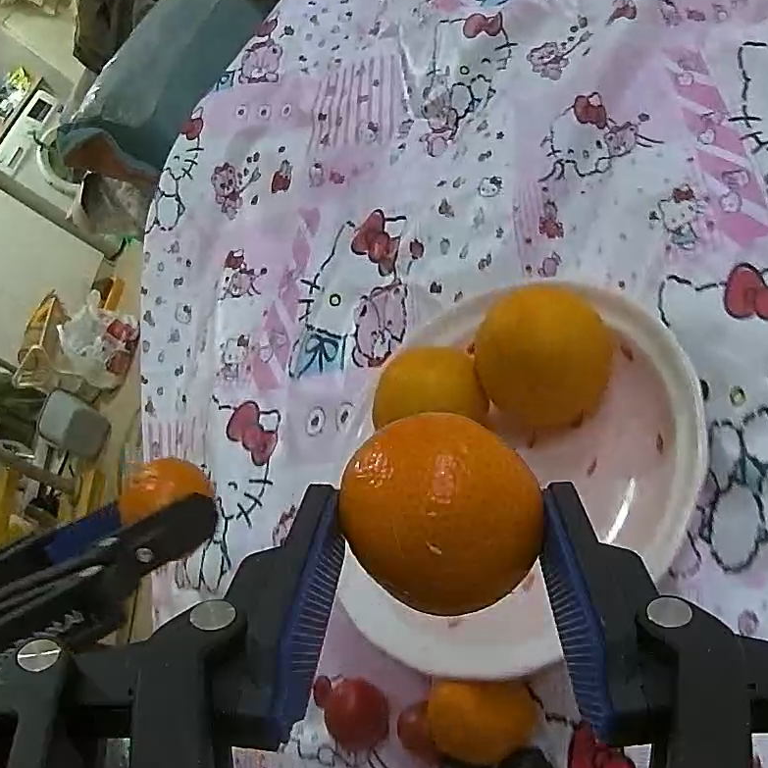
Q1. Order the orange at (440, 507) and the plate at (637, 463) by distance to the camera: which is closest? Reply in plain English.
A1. Comparing the orange at (440, 507) and the plate at (637, 463), the smaller distance from the camera belongs to the orange.

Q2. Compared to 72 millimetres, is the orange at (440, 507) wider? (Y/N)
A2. N

